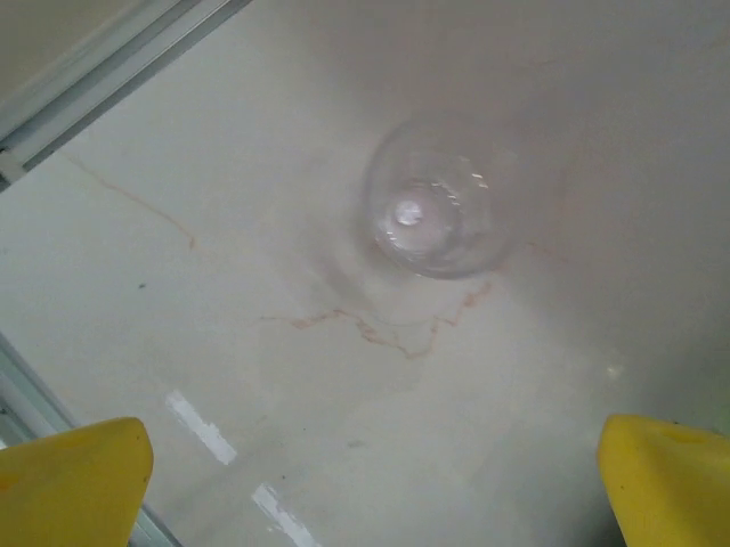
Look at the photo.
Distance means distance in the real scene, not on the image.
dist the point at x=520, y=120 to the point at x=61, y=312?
0.262 metres
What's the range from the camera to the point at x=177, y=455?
0.226 metres
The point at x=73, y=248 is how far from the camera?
0.227 metres
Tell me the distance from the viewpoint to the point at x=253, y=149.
0.235 metres
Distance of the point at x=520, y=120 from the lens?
0.245 metres
